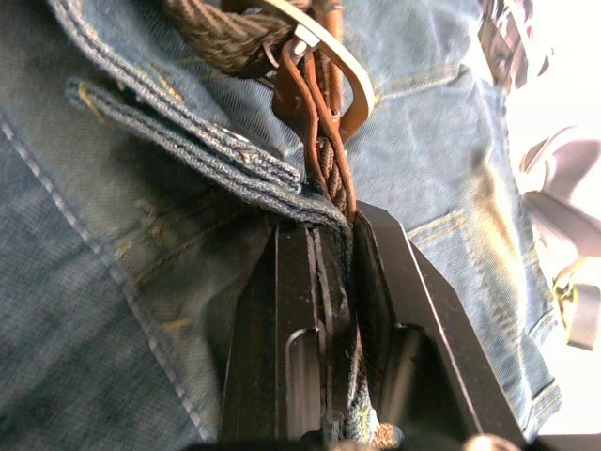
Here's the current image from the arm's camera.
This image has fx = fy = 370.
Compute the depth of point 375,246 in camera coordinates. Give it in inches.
About 2.7 inches.
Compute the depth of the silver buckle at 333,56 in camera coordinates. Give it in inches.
About 3.3 inches.
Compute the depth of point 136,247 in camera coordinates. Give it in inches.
About 3.6 inches.
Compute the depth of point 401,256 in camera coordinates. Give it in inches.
About 2.7 inches.
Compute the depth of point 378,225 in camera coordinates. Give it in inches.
About 3.0 inches.
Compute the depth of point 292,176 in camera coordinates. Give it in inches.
About 3.2 inches.
